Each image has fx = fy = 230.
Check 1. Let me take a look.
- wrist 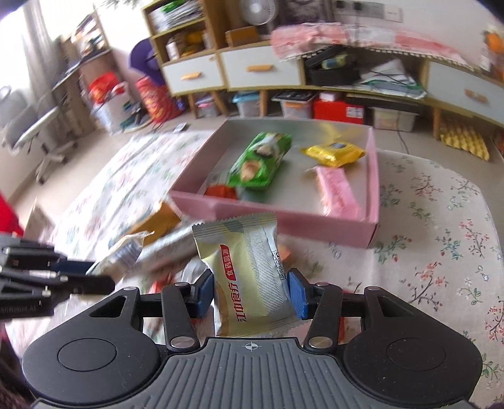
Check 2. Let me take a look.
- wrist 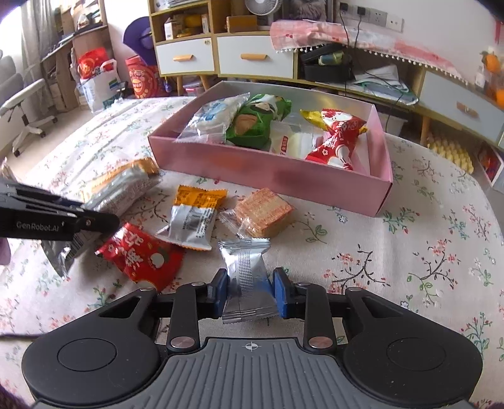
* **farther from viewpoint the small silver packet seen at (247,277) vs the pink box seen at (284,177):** the pink box
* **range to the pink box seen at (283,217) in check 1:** 24.1cm
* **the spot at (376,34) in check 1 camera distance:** 60.4cm
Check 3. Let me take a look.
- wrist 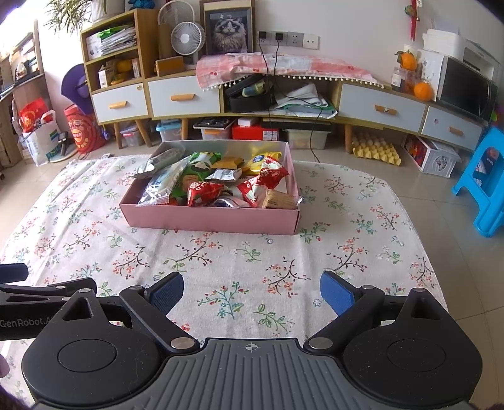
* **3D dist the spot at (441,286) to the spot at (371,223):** 57.1cm
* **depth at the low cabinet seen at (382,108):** 89.1cm
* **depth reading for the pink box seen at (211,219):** 30.3cm
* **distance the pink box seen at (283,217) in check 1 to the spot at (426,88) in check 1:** 91.2cm
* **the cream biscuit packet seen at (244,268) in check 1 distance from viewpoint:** 13.6cm
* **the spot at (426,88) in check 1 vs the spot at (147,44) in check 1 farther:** the spot at (147,44) in check 1
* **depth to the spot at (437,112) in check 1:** 69.1cm
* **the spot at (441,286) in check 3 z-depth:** 58.3cm
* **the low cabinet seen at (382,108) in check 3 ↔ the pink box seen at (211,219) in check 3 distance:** 102.2cm
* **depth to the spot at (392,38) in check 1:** 57.9cm
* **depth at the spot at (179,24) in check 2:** 88.8cm
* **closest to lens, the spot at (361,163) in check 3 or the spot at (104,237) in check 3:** the spot at (104,237) in check 3
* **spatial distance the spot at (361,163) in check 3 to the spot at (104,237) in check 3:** 111.4cm
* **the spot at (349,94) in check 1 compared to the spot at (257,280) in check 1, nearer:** the spot at (257,280) in check 1
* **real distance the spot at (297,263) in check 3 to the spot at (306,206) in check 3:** 10.9cm
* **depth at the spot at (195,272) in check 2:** 17.2cm
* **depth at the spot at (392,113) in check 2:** 79.7cm
